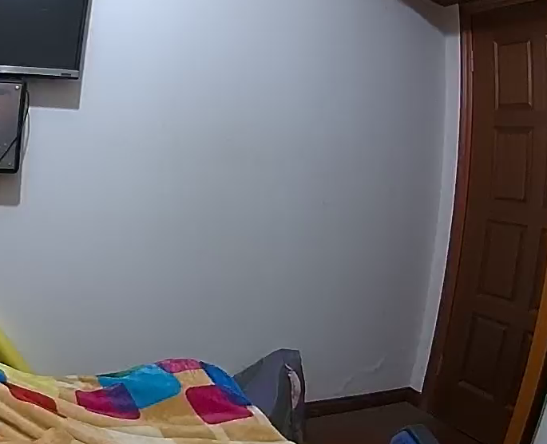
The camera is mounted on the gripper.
So how far is the surface at <544, 389> from the surface at <539, 277>? No need to be exact. Answer: 0.8 metres
Tell me the distance between the camera and the surface at <415, 238>. No need to be exact. Answer: 2.3 metres
Which sits in front relative to the camera, the surface at <77, 92> or the surface at <275, 221>? Answer: the surface at <77, 92>
